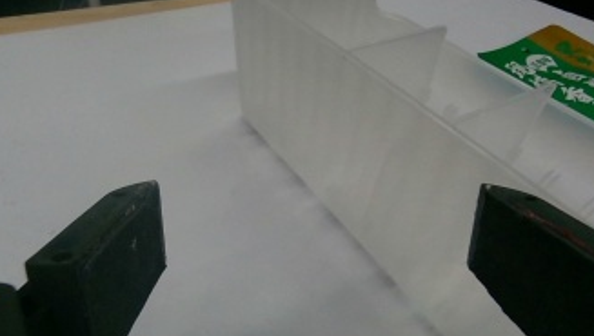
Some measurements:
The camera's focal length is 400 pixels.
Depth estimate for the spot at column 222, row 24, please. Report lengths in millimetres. 384 millimetres from the camera.
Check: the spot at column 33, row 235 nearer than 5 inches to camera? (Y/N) N
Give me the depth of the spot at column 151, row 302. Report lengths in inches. 6.6 inches or so.
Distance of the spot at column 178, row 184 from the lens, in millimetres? Roughly 221 millimetres from the viewpoint.
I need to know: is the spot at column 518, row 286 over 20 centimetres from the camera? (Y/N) N
